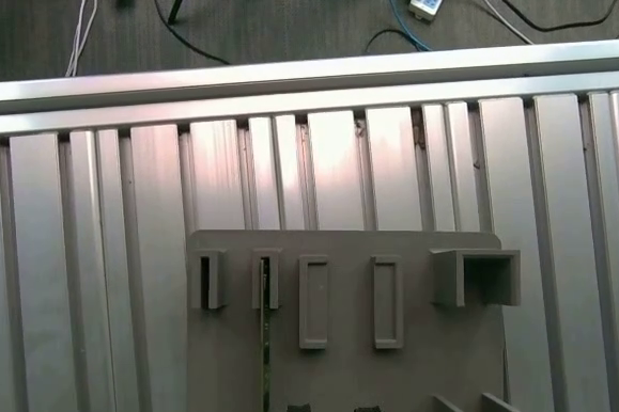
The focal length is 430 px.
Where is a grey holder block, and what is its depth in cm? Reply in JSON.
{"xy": [314, 301], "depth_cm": 26.6}
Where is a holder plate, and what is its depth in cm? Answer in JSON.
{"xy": [415, 363], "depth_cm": 27.6}
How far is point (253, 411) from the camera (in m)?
0.271
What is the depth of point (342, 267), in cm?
27.4
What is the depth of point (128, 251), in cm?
28.2
